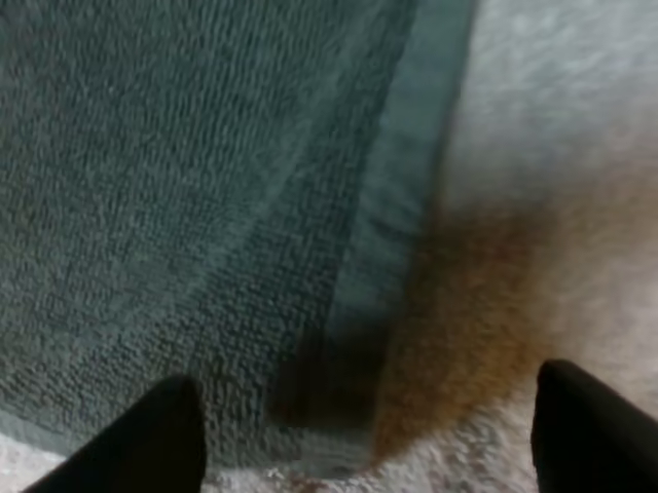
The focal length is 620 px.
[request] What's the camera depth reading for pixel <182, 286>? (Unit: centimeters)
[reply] 14.8 centimetres
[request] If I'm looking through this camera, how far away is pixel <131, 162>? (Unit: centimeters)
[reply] 15.0 centimetres
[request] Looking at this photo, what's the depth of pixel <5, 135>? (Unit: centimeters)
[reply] 15.8 centimetres
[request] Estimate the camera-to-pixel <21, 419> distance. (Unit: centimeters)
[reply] 16.1 centimetres
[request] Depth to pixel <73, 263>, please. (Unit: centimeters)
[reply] 15.5 centimetres
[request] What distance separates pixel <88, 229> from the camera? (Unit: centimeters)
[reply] 15.4 centimetres
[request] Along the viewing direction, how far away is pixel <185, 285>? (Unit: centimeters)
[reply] 14.8 centimetres
